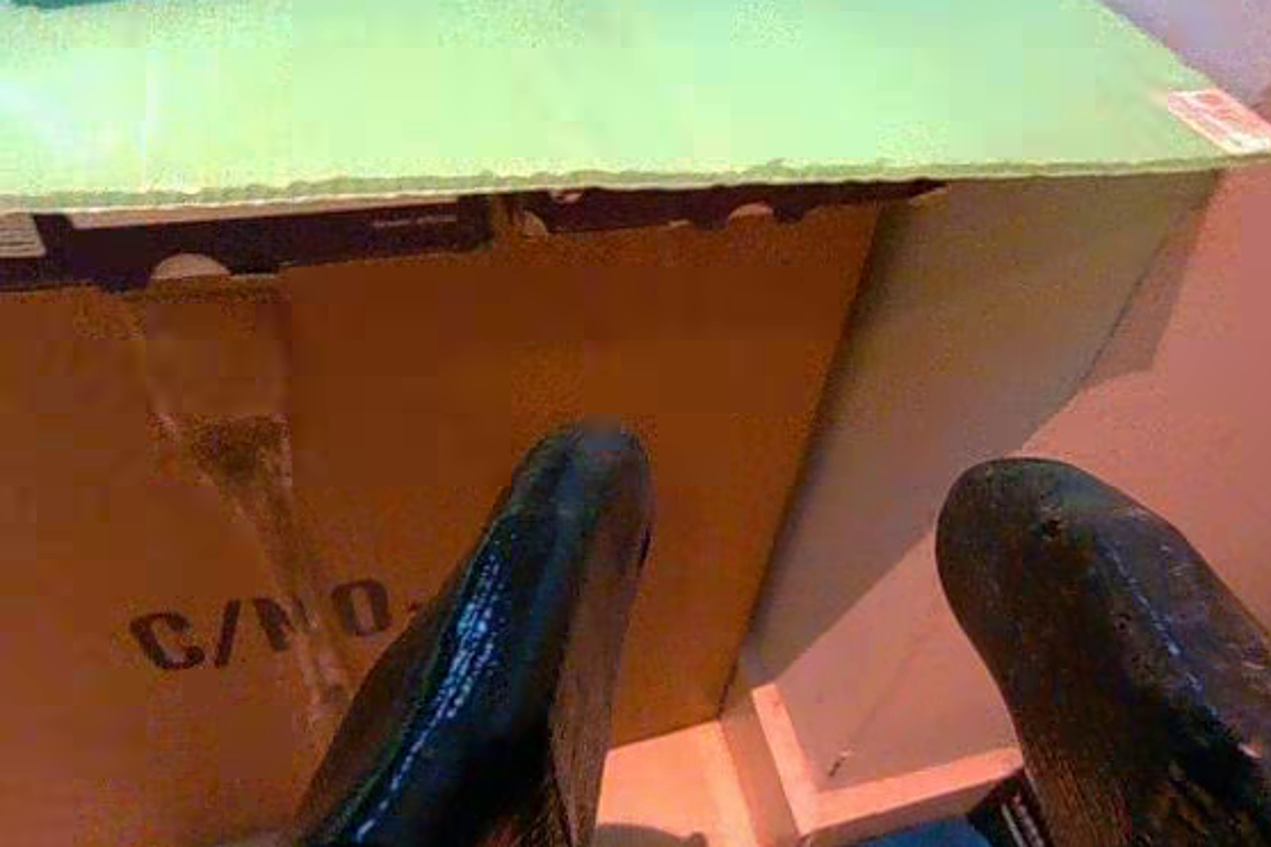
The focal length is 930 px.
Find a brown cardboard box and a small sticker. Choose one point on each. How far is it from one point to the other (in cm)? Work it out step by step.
Brown cardboard box: at (149, 695), depth ≈ 46.4 cm
Small sticker: at (1224, 119), depth ≈ 25.4 cm
Gap across the image ≈ 48.2 cm
Depth gap = 46.4 - 25.4 = 21.0 cm
Total distance = sqrt(gap across the image^2 + depth gap^2) = sqrt(48.2^2 + 21.0^2) = 52.6 cm
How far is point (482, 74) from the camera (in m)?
0.197
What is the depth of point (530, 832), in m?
0.062
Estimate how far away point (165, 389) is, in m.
0.327
